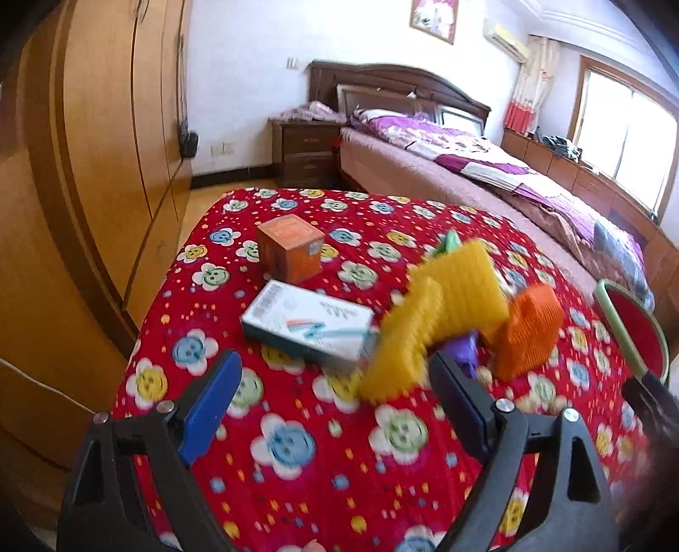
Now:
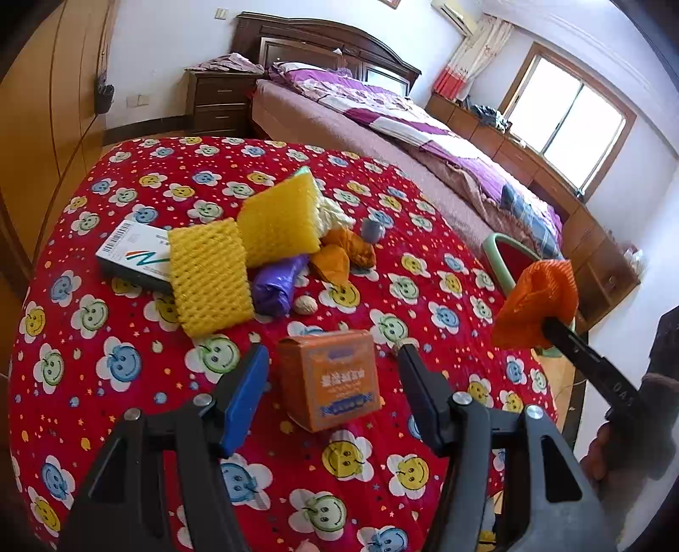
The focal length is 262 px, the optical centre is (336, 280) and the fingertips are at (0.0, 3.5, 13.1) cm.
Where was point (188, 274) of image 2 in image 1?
[389, 351]
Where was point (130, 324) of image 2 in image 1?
[295, 402]
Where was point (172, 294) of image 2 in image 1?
[349, 369]
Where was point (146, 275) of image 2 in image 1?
[319, 350]
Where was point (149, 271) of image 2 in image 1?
[323, 345]
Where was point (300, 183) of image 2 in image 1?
[476, 252]
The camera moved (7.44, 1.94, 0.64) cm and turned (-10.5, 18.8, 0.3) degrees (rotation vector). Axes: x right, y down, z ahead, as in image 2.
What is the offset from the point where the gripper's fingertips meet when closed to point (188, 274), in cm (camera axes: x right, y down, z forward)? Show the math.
Match in image 1: (389, 351)
Lens distortion: too large to triangulate
Depth ~ 15.6 cm
Right of the camera ~ -10.0 cm
Down from the camera ~ -0.4 cm
From the fingertips = (right, down, depth) - fingertips = (-10.0, -0.4, 15.6) - (0.0, 3.5, 13.1) = (-10.0, -3.9, 2.5) cm
Between the fingers? no
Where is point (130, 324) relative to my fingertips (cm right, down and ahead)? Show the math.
Match in image 1: (295, 402)
Lens distortion: too large to triangulate
Depth ~ 14.6 cm
Right of the camera ~ -15.2 cm
Down from the camera ~ 3.2 cm
From the fingertips = (right, down, depth) - fingertips = (-15.2, 3.2, 14.6) - (0.0, 3.5, 13.1) = (-15.2, -0.3, 1.5) cm
Between the fingers? no
